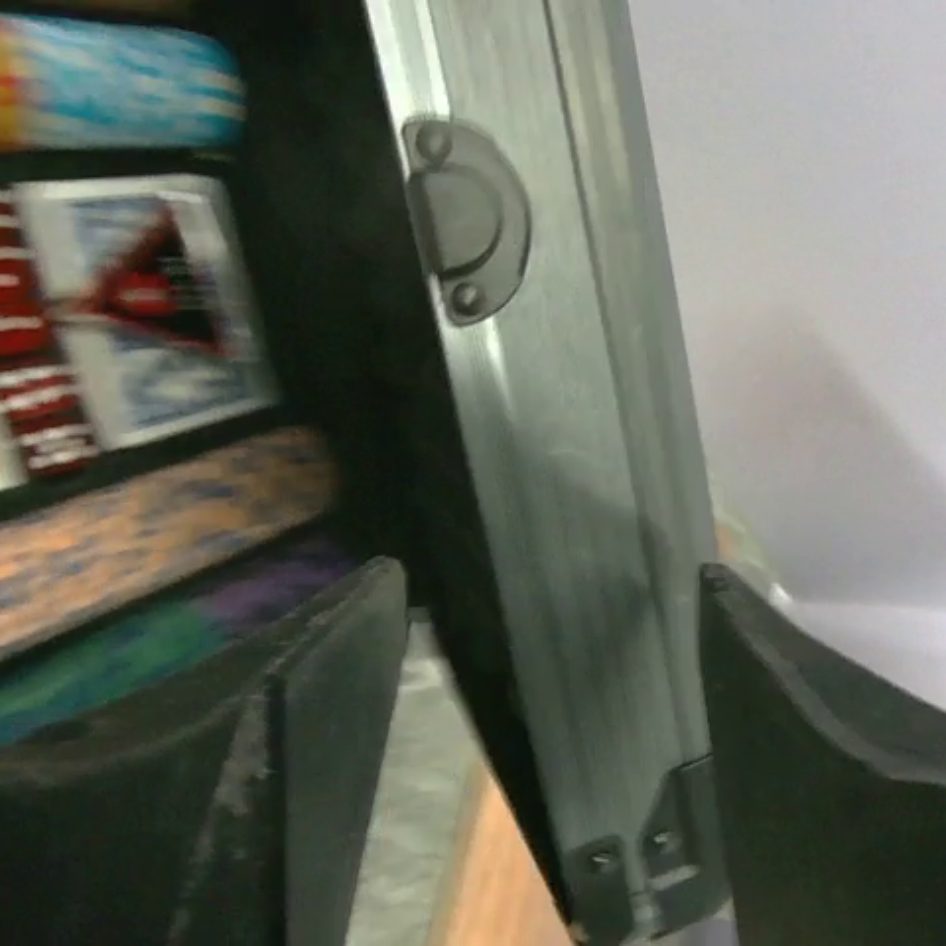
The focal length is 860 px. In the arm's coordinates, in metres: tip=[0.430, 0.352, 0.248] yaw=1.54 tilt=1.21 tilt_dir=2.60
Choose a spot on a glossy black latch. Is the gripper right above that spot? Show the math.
Glossy black latch: pixel (468, 198)
Spot straight below the gripper: (80, 561)
Offset right in the picture ~ -0.004 m
Offset up in the picture ~ 0.072 m
Picture right, in the arm's axes = (cos(yaw), sin(yaw)) = (cos(1.54), sin(1.54)) = (0.031, 1.000)
Picture up, in the arm's axes = (-sin(yaw), cos(yaw)) = (-1.000, 0.031)
Move = offset right * picture right + offset up * picture up = -0.004 * (0.031, 1.000) + 0.072 * (-1.000, 0.031) = (-0.072, -0.002) m
New position = tip + move = (0.430, 0.352) + (-0.072, -0.002) = (0.358, 0.350) m
Distance to move = sqrt((-0.072)**2 + (-0.002)**2) = 0.072 m
Lined up (within 0.02 m)? 0.072 >= 0.02, so no
